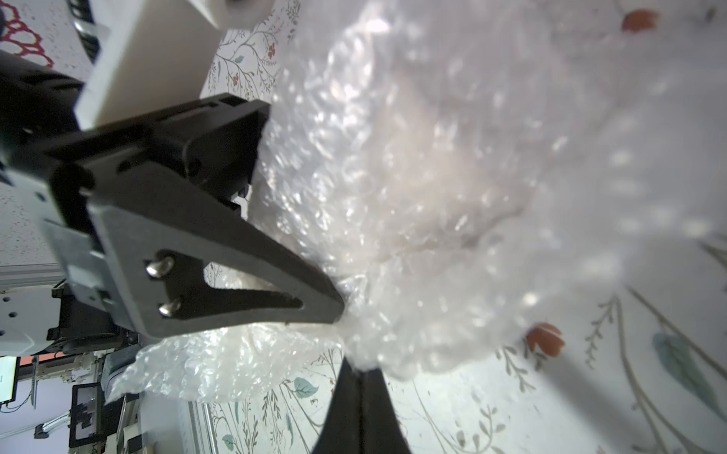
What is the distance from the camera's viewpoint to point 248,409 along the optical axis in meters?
0.26

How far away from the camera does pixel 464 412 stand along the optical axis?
118 millimetres

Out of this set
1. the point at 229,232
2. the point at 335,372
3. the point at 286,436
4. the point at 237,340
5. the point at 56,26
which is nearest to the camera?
the point at 229,232

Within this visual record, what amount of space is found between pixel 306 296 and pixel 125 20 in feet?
0.33

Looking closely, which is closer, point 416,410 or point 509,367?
point 509,367

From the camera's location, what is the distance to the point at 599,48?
90 millimetres

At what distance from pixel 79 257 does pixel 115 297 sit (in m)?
0.02

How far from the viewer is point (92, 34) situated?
3.63 inches

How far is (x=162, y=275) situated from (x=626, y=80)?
6.62 inches

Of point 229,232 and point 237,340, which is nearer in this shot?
point 229,232

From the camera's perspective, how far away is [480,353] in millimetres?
113

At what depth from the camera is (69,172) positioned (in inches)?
3.09

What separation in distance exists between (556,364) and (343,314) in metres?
0.08

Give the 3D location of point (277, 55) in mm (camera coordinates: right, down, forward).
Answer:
(-85, -157, 248)

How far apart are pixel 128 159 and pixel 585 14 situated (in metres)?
0.17

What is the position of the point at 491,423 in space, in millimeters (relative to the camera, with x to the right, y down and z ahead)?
(54, 77, 110)

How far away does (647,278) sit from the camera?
0.268ft

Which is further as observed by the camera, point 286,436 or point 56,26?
point 56,26

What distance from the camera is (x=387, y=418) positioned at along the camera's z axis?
0.216 feet

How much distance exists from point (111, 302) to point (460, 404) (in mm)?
151

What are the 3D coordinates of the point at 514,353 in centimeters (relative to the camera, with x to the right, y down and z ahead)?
(6.1, 4.8, 10.6)

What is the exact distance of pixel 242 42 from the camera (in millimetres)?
307

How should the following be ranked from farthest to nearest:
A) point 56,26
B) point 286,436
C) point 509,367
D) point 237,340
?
point 56,26, point 286,436, point 237,340, point 509,367
